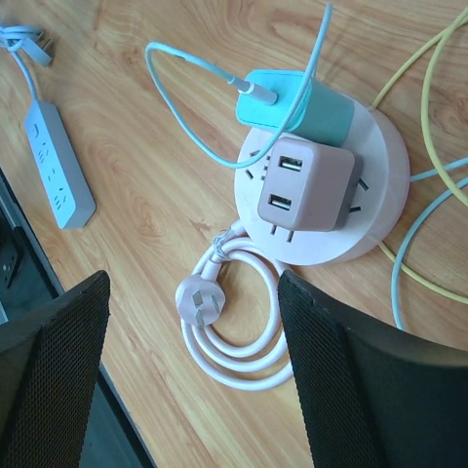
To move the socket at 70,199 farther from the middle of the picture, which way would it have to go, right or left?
left
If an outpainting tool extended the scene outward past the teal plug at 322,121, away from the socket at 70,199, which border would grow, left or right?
right
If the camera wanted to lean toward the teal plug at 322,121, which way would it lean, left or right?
right
